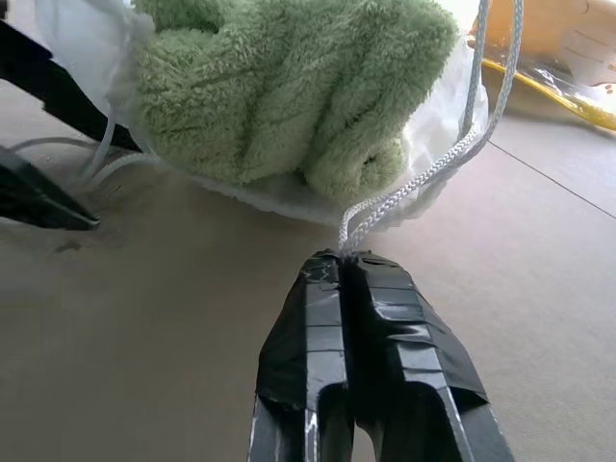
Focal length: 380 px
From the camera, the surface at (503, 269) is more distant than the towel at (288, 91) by 8.4 cm.
